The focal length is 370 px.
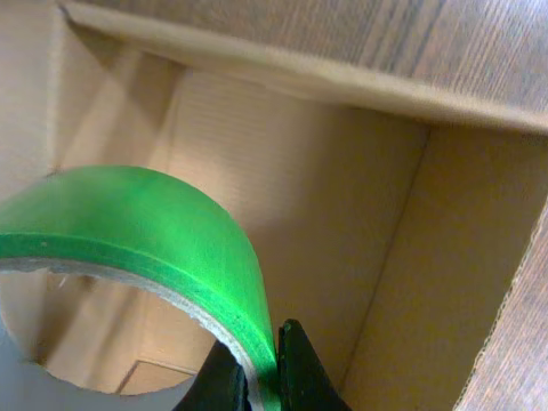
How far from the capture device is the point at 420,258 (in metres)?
0.17

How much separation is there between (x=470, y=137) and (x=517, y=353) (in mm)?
157

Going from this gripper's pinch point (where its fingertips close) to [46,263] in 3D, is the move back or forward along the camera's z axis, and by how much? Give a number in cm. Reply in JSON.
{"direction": "back", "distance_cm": 3.2}

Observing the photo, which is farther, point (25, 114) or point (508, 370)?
point (508, 370)

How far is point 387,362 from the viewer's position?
0.18m

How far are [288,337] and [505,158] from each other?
3.67 inches

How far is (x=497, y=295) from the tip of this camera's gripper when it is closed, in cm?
7.0

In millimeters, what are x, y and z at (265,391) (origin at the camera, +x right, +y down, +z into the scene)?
(-2, 38, 75)

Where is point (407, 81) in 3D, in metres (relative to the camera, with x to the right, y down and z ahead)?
(0.066, -0.062, 0.186)

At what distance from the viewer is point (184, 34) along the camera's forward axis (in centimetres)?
9.5

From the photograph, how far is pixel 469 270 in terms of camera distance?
12.7cm

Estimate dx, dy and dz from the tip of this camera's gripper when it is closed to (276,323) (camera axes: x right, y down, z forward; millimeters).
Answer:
(4, 38, 129)

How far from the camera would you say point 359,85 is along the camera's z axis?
0.09 m

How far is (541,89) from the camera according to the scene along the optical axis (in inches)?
7.28

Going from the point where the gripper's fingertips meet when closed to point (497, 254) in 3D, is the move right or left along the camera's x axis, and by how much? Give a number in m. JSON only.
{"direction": "right", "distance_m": 0.071}

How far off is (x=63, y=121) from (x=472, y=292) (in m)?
0.14

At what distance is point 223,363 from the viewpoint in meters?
0.07

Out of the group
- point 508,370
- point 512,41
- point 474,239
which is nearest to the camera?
point 474,239

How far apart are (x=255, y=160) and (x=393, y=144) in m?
0.07

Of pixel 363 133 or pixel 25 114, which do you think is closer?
pixel 25 114

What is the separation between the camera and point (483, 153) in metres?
0.14

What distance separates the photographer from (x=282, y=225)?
208 millimetres

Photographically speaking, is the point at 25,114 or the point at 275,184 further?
the point at 275,184

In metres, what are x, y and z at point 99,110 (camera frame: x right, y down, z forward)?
(-0.060, -0.033, 0.126)

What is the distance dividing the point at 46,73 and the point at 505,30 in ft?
0.65

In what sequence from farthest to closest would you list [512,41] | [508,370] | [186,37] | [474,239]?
[508,370], [512,41], [474,239], [186,37]

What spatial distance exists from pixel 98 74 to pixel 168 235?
0.243 feet
